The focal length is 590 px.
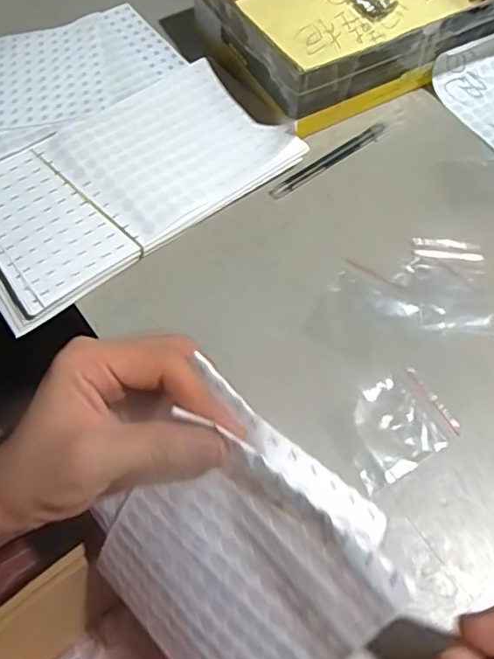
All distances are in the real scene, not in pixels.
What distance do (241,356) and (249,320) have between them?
0.026 meters

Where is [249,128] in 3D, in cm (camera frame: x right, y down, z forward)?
(0.1, -16.5, 44.7)

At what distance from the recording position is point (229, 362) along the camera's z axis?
1.266 feet

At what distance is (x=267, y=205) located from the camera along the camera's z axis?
0.435 metres

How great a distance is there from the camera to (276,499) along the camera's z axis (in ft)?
0.964

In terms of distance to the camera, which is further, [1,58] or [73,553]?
[1,58]

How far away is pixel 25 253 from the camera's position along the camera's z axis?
0.397 metres

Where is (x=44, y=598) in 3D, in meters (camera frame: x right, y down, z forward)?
(-0.127, 0.157, 0.404)

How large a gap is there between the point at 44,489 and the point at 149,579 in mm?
100

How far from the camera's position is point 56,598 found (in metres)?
0.409

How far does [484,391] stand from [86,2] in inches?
20.49

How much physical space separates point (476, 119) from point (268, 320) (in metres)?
0.262

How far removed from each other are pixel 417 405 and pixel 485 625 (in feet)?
0.426

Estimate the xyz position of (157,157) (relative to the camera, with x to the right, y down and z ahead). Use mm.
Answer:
(-69, -135, 430)

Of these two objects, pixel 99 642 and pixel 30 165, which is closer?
pixel 30 165

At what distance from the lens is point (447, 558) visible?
348mm

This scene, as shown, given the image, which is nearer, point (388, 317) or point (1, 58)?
point (388, 317)

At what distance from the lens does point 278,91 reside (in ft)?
1.400

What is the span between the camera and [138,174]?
1.378ft

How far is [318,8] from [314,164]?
0.176m

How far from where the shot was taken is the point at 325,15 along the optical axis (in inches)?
19.47
